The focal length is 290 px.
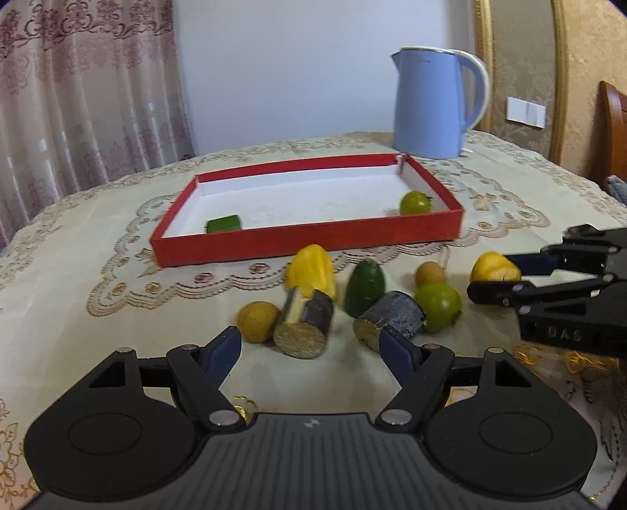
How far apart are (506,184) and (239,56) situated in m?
1.142

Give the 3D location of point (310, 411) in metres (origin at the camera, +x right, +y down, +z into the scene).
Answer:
(0.000, 0.084, 0.150)

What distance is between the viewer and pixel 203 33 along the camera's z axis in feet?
3.081

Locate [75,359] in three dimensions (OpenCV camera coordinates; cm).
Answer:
(-19.7, 8.2, 17.6)

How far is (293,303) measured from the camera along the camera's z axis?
0.597 feet

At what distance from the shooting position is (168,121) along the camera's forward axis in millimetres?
1129

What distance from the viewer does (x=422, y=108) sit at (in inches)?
19.10

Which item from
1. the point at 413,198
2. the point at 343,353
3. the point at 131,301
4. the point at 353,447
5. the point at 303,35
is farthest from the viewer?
the point at 303,35

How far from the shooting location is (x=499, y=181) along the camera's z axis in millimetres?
423

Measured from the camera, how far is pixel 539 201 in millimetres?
363

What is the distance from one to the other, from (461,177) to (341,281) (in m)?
0.328

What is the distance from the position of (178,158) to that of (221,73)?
463 mm

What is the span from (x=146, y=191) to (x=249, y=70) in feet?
2.900

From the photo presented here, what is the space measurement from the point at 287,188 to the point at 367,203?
0.119 meters

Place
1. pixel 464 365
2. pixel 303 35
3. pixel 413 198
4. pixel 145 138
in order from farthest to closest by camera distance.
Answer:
pixel 145 138
pixel 303 35
pixel 413 198
pixel 464 365

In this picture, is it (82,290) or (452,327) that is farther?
(82,290)

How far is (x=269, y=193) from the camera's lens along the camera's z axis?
397 mm

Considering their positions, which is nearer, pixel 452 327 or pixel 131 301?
pixel 452 327

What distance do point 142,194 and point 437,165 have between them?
21.35 inches

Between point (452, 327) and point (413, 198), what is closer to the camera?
point (452, 327)

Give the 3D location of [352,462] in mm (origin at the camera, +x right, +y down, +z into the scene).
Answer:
(8, 39, 47)

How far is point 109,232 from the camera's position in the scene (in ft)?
1.172

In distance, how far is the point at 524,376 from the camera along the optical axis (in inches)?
2.59
